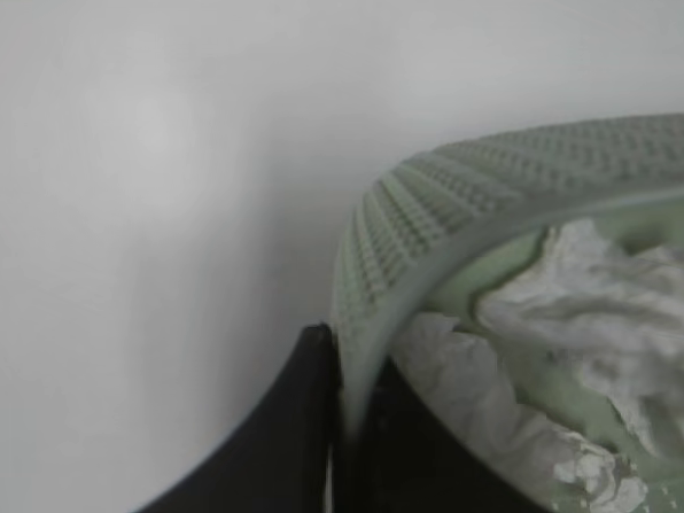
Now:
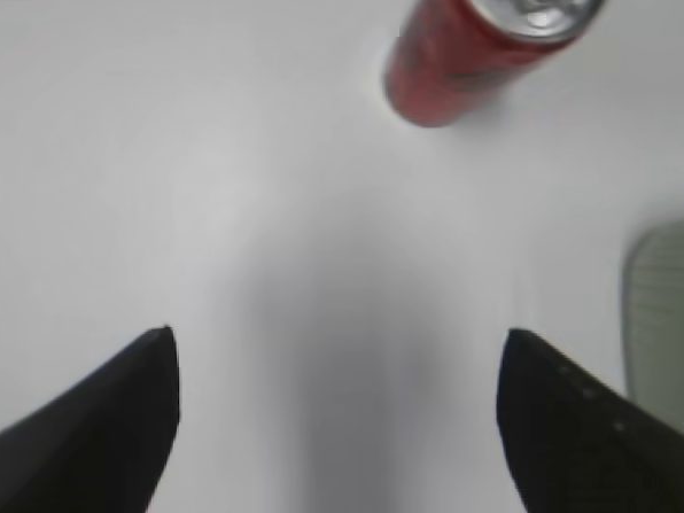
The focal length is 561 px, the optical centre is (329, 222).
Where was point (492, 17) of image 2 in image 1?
out of view
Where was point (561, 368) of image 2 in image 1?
on the gripper
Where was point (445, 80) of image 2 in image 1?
out of view
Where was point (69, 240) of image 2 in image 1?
out of view
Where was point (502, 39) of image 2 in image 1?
out of view
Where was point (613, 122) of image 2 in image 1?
out of view
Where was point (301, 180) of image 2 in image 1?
out of view
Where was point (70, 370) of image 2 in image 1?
out of view
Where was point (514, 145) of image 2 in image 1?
out of view
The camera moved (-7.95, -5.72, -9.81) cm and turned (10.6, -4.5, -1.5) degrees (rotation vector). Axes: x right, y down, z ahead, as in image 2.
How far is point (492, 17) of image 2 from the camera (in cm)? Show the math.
Same point in image 1: out of view, so can't triangulate
Depth ≈ 20.4 cm
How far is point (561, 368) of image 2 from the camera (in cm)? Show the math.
Same point in image 1: it moves with the camera, so can't triangulate
Depth ≈ 9.8 cm
